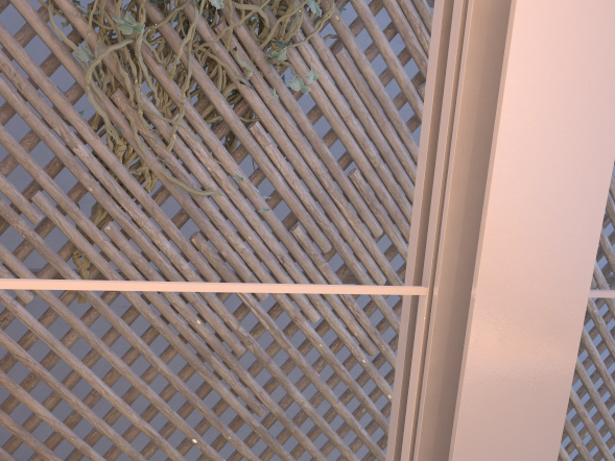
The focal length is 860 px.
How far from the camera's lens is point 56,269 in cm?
230

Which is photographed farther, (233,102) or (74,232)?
(233,102)

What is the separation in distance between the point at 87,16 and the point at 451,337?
1.57 m

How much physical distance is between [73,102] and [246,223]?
53 cm

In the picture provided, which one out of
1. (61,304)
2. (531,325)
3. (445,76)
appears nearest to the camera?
(531,325)

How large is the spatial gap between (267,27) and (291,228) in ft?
1.64

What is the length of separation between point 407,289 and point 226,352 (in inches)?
61.9

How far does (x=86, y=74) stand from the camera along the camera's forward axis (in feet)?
7.60

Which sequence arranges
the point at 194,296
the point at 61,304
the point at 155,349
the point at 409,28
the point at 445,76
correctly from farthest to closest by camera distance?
1. the point at 155,349
2. the point at 409,28
3. the point at 194,296
4. the point at 61,304
5. the point at 445,76

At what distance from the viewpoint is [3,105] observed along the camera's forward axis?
2288 millimetres

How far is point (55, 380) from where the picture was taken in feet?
7.58

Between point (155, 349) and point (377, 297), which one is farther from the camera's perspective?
point (155, 349)

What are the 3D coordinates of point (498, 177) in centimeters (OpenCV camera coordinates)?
(19, -5, 94)

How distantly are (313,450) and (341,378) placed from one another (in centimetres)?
24

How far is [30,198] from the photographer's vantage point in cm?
227

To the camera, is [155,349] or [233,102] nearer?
[233,102]

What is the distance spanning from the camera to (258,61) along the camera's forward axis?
2.53 metres

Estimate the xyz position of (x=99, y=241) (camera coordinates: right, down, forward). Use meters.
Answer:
(-0.53, 0.03, 2.35)

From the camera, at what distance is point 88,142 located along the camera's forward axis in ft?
7.64

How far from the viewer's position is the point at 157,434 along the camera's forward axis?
2.45 metres

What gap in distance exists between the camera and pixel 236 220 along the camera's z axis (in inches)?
99.3

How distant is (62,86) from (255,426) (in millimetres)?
1720

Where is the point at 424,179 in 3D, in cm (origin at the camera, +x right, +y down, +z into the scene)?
(13, -5, 107)
